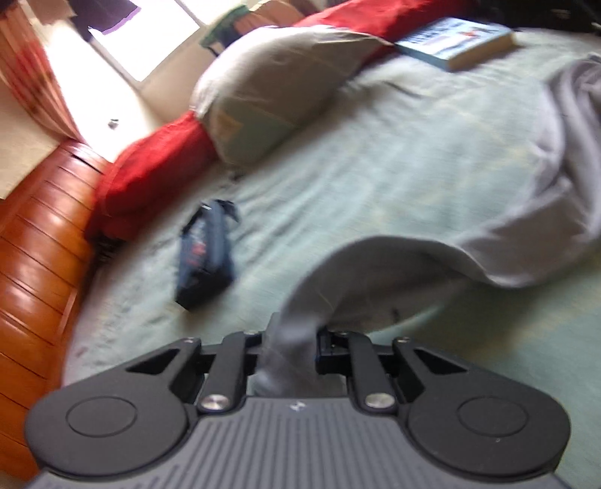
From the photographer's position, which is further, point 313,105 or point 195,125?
point 195,125

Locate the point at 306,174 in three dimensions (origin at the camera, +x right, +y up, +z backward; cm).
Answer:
(1.3, 11.3, -39.0)

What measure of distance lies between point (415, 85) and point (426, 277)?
39.8 centimetres

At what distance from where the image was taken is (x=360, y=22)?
22.10 inches

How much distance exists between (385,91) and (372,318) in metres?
0.442

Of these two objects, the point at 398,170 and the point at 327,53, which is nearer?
the point at 398,170

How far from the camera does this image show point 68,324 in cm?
69.7

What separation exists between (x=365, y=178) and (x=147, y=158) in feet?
2.442

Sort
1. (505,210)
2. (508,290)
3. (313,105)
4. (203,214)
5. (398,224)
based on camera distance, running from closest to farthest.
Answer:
(508,290) < (505,210) < (398,224) < (203,214) < (313,105)

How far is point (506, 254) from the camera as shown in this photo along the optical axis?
12.9 cm

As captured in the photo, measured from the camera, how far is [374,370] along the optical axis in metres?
0.074

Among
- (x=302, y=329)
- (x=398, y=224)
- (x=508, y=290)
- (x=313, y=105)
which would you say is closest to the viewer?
(x=302, y=329)

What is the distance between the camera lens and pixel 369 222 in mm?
264

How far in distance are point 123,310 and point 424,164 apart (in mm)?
597

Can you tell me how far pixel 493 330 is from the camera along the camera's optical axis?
5.61 inches

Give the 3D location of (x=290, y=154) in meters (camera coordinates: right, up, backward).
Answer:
(-0.013, 0.173, -0.464)

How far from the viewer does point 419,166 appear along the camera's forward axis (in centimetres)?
26.7

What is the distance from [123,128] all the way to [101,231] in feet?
4.166

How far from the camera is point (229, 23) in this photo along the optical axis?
1.193m

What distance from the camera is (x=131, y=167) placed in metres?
0.769

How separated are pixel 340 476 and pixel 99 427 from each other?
53 mm

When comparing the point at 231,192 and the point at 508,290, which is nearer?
the point at 508,290

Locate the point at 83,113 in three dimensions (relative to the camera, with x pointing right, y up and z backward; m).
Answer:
(-1.369, 0.900, -1.230)
